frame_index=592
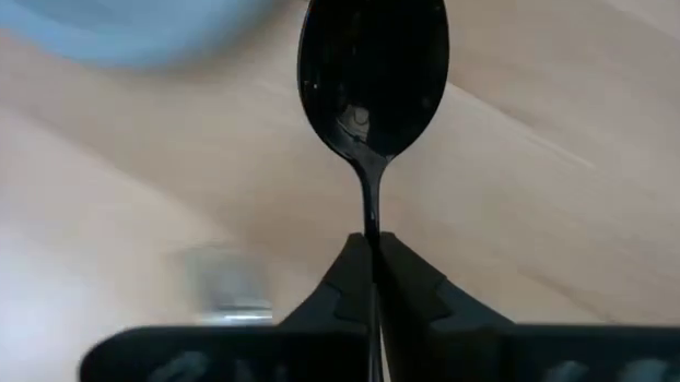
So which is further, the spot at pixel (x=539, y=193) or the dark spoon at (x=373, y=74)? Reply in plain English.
the spot at pixel (x=539, y=193)

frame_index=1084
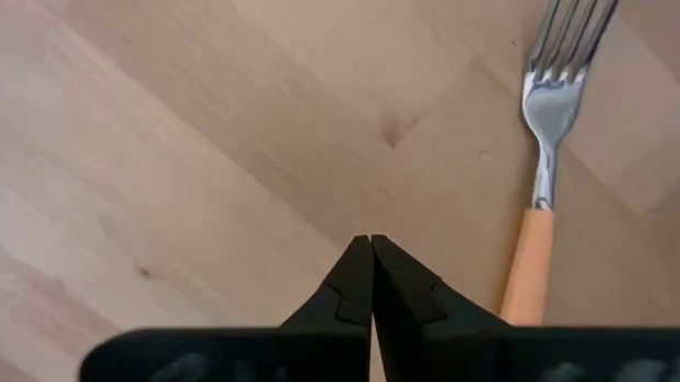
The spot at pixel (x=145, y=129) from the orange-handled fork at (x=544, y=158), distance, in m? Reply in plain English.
approx 0.151 m

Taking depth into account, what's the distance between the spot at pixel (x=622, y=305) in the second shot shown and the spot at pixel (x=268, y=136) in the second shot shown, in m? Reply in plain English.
Looks like 0.152 m.

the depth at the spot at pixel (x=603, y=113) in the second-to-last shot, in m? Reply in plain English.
Somewhere near 0.114 m.

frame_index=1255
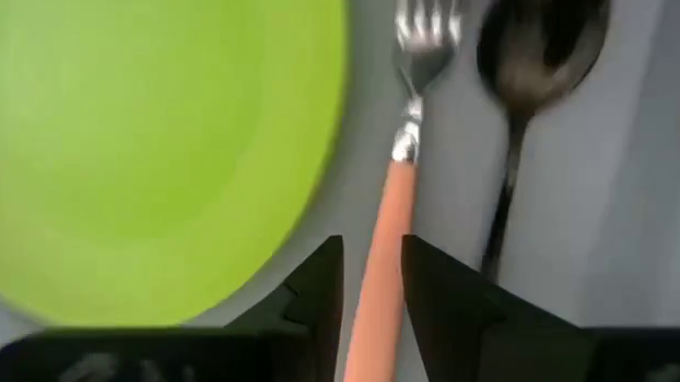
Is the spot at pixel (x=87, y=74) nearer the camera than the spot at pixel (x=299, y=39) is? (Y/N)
N

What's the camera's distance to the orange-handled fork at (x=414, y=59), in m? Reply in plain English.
0.128 m.

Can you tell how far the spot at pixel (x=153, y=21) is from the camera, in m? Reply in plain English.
Close to 0.157 m.

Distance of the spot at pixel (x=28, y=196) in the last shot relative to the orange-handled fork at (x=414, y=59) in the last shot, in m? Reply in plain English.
About 0.206 m apart.

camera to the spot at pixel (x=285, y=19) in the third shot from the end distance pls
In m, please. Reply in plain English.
Depth: 0.124 m.

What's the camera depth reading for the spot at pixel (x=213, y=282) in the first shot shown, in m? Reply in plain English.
0.143 m, roughly.

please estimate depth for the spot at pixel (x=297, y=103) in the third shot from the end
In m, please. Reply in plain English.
Close to 0.128 m.

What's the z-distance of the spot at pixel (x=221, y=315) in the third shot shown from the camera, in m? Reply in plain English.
0.162 m, roughly.

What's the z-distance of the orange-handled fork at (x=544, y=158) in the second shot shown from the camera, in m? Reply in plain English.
That's 0.131 m.

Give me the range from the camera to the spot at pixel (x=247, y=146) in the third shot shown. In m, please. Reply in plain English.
Roughly 0.145 m from the viewpoint.

